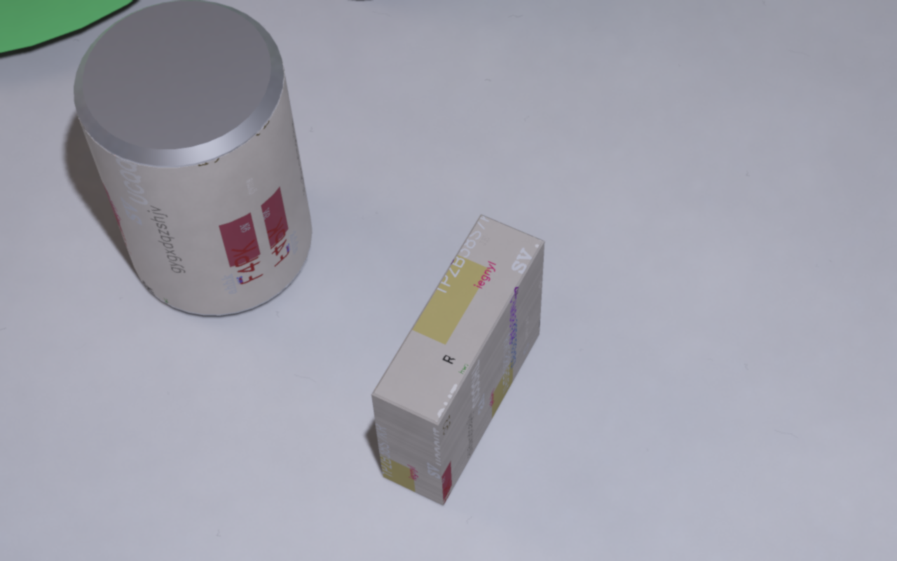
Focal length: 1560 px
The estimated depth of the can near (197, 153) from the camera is 529 millimeters.
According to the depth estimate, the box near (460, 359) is 530 millimeters from the camera.
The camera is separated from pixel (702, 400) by 597 millimeters.
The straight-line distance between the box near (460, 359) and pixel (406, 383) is 20 millimeters.
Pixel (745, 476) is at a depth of 581 millimeters.
